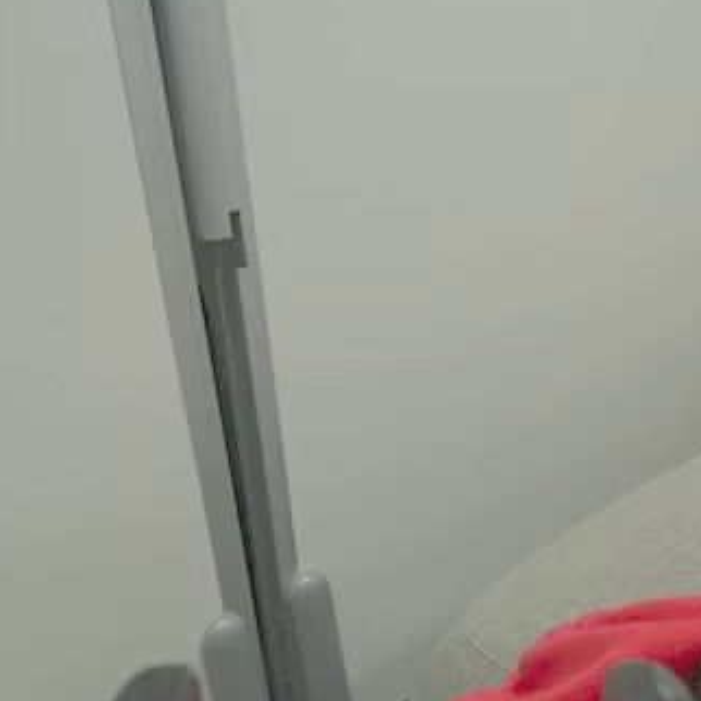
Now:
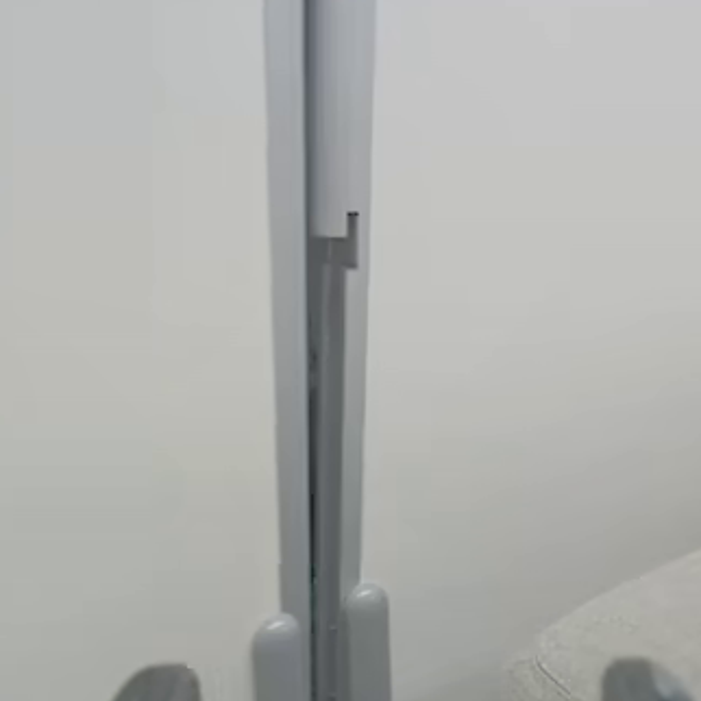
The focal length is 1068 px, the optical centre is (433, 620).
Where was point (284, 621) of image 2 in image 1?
[229, 619]
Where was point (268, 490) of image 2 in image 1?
[194, 496]
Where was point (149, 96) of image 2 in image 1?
[12, 130]
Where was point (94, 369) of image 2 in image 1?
[1, 406]
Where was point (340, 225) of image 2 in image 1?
[224, 226]
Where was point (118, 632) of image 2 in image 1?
[67, 657]
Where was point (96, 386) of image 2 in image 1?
[6, 423]
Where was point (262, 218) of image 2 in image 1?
[145, 232]
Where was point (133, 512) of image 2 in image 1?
[63, 539]
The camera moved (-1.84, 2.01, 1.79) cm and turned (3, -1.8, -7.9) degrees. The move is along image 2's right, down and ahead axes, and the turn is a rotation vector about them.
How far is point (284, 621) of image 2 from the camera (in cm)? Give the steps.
In image 1: (229, 619)
Lens distortion: small
With the camera's turn undone = (229, 619) rotated by (-3, 1.8, 7.9) degrees = (262, 649)
Shift in y = 649 - 621 = 28 px
Pixels from centre = 649 - 620 = 29 px
Depth = (focal length * move down - pixels from centre * move ahead) / shift = (1068 * 2.01 - 29 * 1.79) / 28 = (2146.68 - 51.91) / 28 = 2094.77 / 28 = 74.8 cm
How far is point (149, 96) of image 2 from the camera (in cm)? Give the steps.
In image 1: (12, 130)
Lens distortion: too large to triangulate
Depth by eye: about 55.5 cm
